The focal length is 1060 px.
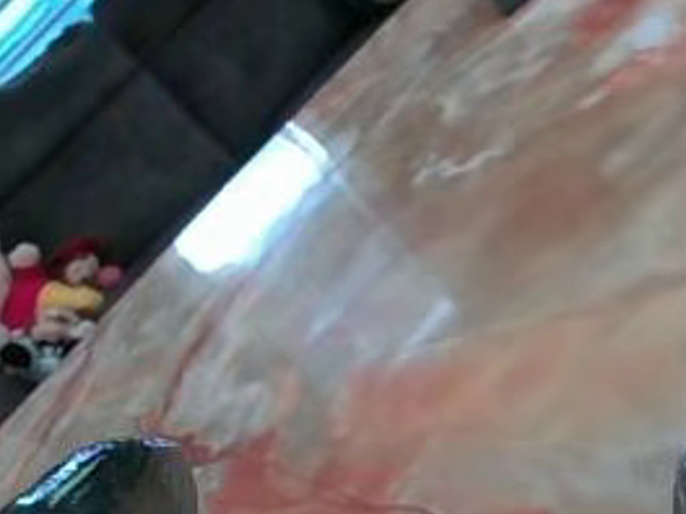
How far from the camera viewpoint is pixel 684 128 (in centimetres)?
36.9

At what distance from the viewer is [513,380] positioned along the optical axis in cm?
32.6

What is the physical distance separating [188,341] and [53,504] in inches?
20.59

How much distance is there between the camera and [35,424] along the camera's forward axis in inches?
27.92

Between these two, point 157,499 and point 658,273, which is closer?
point 157,499

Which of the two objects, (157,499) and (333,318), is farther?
(333,318)

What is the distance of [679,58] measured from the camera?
0.42m

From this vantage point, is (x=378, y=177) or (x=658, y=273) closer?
(x=658, y=273)

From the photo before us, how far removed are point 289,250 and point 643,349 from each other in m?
0.32

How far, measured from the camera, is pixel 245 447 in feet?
1.42

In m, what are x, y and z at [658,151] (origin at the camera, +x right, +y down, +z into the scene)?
(0.109, -0.036, 0.370)

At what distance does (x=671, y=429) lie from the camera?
0.26 m

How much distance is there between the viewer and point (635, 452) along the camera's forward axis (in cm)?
26.1

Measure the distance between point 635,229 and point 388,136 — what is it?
11.23 inches

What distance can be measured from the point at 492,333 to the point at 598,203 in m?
0.06

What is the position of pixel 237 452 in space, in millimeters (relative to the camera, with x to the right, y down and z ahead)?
(-44, 82, 435)

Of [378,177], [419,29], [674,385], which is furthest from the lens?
[419,29]

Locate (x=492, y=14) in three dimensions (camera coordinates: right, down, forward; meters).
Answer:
(0.088, -0.141, 0.642)

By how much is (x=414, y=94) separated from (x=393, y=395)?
0.980 feet

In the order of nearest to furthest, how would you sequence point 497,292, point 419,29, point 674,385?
point 674,385
point 497,292
point 419,29

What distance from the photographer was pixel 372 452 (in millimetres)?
355

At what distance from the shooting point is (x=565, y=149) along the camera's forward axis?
16.88 inches

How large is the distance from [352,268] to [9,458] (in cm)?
31.9
